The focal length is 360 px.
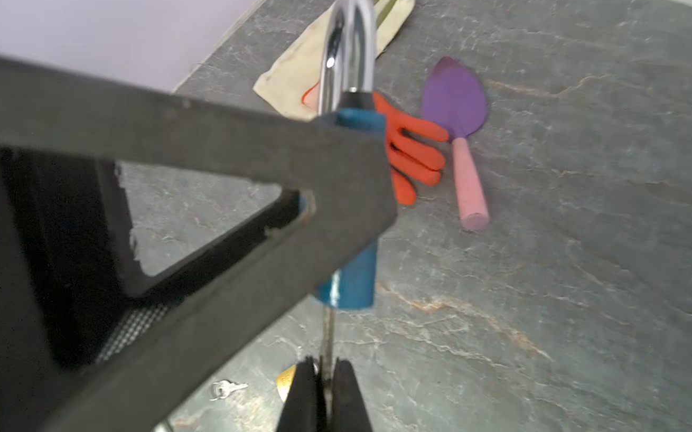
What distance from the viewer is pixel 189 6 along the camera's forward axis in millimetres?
540

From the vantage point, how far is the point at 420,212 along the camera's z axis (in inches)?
15.75

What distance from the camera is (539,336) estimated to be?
340 mm

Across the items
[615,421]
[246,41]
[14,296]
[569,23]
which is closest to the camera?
[14,296]

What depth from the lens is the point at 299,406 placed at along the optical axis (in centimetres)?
7.9

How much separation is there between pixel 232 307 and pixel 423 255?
1.128 ft

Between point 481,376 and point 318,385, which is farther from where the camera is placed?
point 481,376

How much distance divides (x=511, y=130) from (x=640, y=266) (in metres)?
0.166

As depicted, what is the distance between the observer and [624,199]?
0.362 metres

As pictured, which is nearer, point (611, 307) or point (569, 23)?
point (611, 307)

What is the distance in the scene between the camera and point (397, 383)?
0.351m

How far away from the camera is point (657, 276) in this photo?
0.337 m

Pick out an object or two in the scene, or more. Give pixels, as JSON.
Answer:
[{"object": "thin metal key", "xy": [329, 335]}]

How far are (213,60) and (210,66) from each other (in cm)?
1.1

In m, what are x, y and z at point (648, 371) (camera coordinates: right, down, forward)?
(0.240, 0.115, 0.317)

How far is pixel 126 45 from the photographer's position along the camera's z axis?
0.502m

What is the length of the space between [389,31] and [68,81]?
0.509 meters

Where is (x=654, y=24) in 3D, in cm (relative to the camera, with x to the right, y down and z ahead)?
(35.2, -20.8, 41.6)
